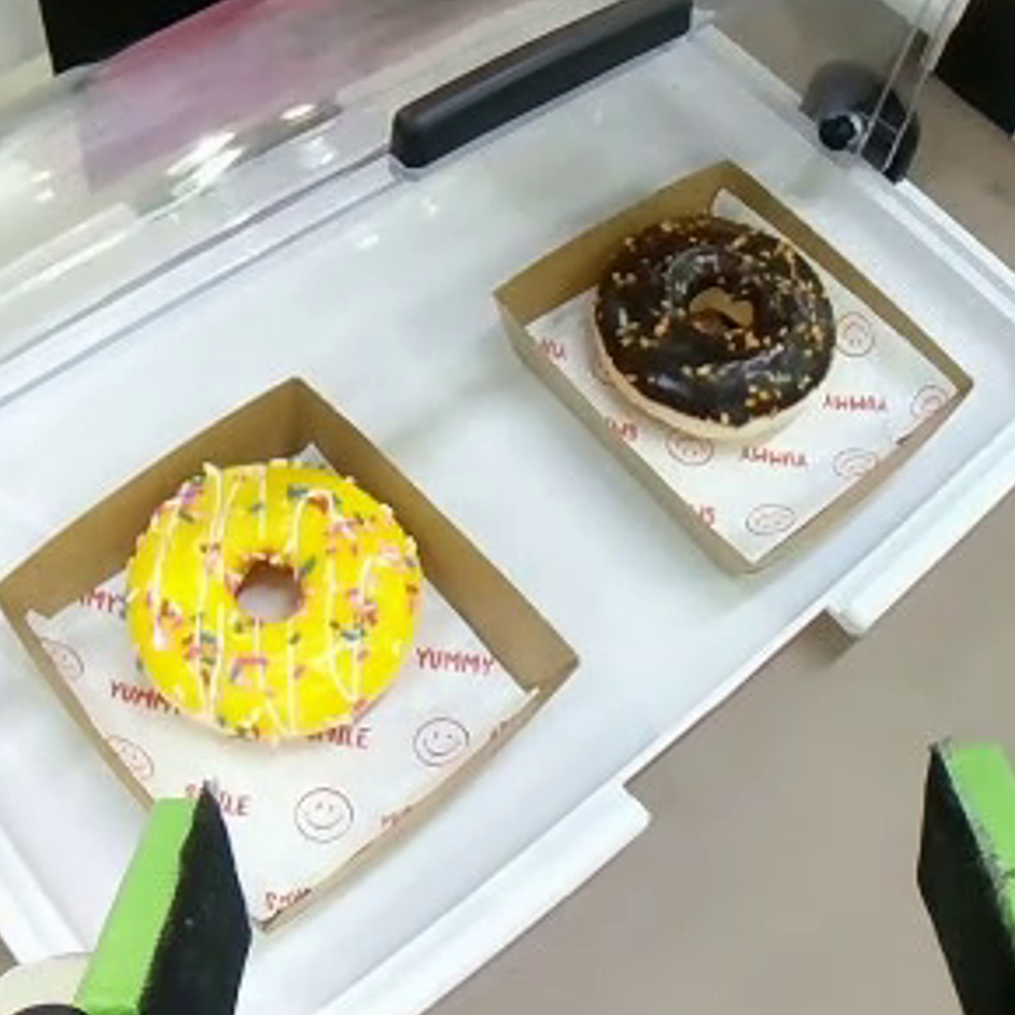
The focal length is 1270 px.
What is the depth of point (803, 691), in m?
0.436
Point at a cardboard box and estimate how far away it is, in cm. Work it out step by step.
Location: (572, 267)
Edge pixels: (603, 221), (866, 493)
Size in the image = √((866 − 603)² + (493 − 221)²) = 378 px
Real size ≈ 14.5 cm
Depth = focal length × real size / size in the image = 1270 × 14.5 / 378 = 48.7 cm
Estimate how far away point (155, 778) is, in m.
0.380
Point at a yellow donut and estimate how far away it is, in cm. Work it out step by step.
Location: (232, 670)
Edge pixels: (127, 600), (418, 600)
Size in the image = 418 − 127 = 291 px
Real size ≈ 9.3 cm
Depth = focal length × real size / size in the image = 1270 × 9.3 / 291 = 40.6 cm
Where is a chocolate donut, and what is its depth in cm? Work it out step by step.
Location: (712, 320)
Edge pixels: (596, 327), (831, 327)
Size in the image = 831 − 596 = 235 px
Real size ≈ 9.1 cm
Depth = focal length × real size / size in the image = 1270 × 9.1 / 235 = 49.2 cm
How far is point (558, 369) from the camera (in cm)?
45.6
